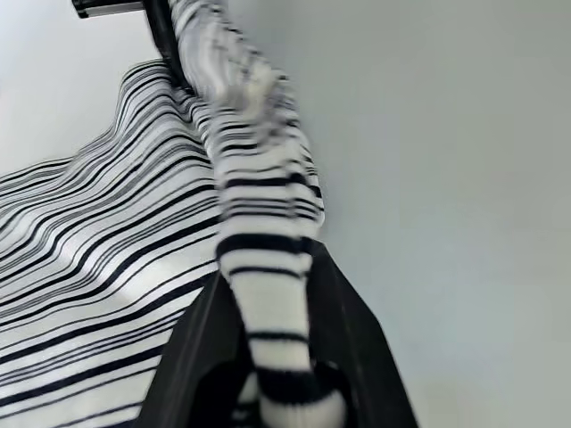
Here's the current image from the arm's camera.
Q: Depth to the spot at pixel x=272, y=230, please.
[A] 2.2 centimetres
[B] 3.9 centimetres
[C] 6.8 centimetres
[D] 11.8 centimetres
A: C
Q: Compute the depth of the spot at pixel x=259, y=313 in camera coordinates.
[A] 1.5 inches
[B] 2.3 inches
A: B
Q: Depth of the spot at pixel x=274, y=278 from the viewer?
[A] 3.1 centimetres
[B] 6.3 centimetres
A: B
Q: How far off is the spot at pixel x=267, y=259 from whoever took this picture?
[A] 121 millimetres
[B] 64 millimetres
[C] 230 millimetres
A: B
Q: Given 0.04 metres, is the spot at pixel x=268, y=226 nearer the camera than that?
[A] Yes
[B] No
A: B
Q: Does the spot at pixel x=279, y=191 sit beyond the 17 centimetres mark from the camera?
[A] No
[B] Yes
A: A
